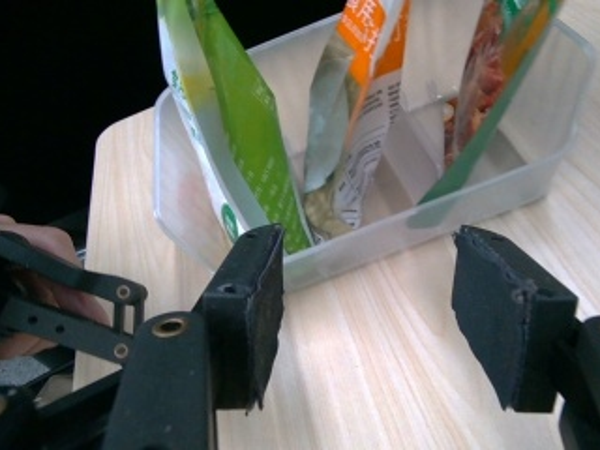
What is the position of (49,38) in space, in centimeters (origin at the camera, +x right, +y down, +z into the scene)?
(-49.7, -37.3, 84.6)

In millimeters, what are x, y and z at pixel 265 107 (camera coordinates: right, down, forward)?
(-18, -62, 219)

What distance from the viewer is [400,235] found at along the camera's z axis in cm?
24.0

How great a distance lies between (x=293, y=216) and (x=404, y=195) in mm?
97

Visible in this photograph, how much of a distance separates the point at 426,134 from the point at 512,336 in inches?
10.47

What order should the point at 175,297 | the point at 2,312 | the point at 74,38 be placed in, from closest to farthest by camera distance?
1. the point at 2,312
2. the point at 175,297
3. the point at 74,38

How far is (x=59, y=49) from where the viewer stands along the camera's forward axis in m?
0.864

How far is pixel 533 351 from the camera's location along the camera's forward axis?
7.0cm

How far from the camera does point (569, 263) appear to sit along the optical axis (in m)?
0.225

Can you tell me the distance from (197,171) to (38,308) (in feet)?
0.492

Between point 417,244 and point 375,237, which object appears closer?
point 375,237

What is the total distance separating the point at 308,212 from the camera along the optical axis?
25.8 cm

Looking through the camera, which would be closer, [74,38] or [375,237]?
[375,237]

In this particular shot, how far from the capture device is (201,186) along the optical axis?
0.288 meters

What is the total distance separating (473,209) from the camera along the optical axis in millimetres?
237

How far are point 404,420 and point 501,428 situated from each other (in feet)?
0.155

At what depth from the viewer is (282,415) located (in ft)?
0.755
